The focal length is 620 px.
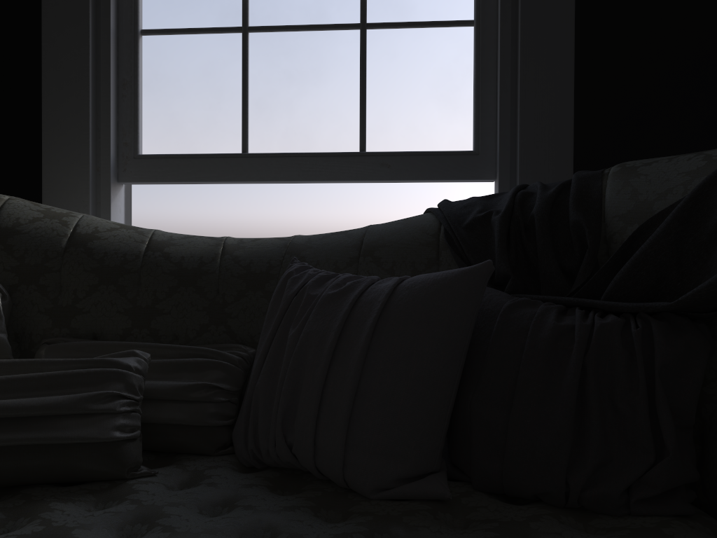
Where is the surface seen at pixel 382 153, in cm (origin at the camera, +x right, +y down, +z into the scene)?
(9, -45, 219)

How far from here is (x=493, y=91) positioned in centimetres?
215

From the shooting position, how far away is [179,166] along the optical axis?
7.37 feet

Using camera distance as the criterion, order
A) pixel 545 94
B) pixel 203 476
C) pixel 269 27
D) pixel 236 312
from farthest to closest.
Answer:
pixel 269 27 → pixel 545 94 → pixel 236 312 → pixel 203 476

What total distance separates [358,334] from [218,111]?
138 cm

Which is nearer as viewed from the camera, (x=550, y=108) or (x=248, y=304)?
(x=248, y=304)

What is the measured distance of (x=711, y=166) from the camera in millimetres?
1252

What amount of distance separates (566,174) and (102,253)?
1.45 metres

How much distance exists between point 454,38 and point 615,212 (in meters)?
1.10

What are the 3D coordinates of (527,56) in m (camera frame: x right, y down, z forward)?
(0.56, -0.75, 2.06)

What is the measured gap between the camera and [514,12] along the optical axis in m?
2.10

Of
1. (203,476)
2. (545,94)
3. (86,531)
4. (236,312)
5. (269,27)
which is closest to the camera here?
(86,531)

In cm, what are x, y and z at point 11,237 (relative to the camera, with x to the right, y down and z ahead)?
(-92, -12, 164)

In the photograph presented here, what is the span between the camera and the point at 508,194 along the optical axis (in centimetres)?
158

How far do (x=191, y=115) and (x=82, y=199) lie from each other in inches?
19.3

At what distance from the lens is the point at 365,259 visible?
5.22 ft

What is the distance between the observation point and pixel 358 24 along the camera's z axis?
2.21 metres

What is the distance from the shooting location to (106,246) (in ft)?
5.48

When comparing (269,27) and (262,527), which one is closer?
(262,527)

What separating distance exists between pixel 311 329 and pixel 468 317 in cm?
31

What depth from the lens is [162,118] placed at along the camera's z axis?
7.47ft

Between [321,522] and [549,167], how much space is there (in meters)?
1.47
